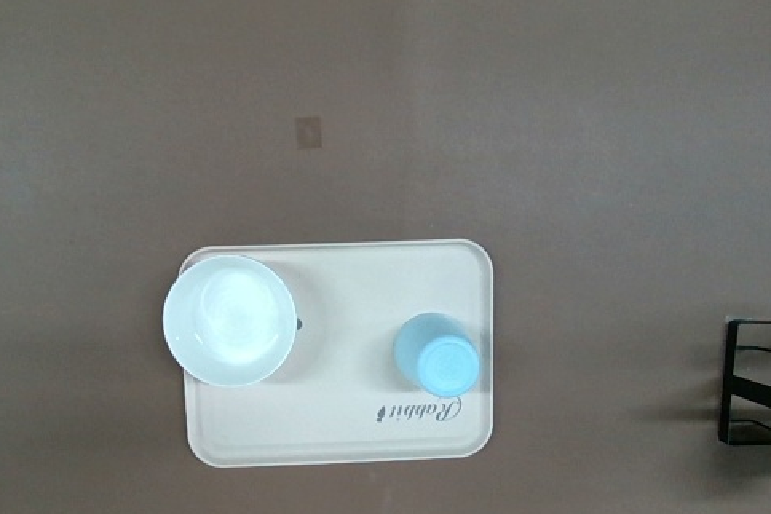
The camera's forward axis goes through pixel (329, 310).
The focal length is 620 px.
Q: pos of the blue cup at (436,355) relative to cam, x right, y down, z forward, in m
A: (0.092, 0.038, 0.530)
